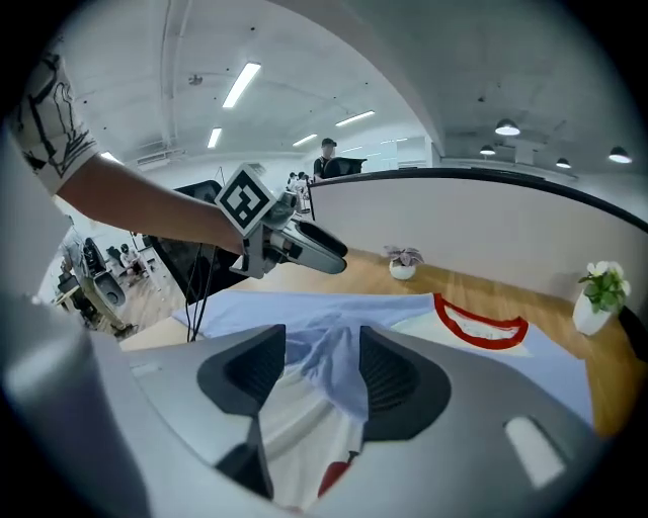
The point at (x=225, y=327) is how far from the camera? Give it in inches.

Approx. 10.5 inches

Is distance camera to the point at (x=354, y=354) smaller than 3.7 inches? (yes/no)

No

Find the distance between the point at (x=246, y=176) and the camera. Give it in inches.

Approx. 6.0 inches

Which is closest to the camera between the point at (x=454, y=300) and the point at (x=420, y=128)?

The point at (x=454, y=300)

How far does the point at (x=428, y=194) lie from the point of view of this shot? Give it in inches.

Approx. 12.8 inches

Estimate the distance that separates the point at (x=246, y=176) and the point at (x=354, y=354). Give it in inches.

Approx. 10.5 inches

Can you tell how far the point at (x=402, y=142) is from the camera? Give it in inches.

Approx. 141.6 inches

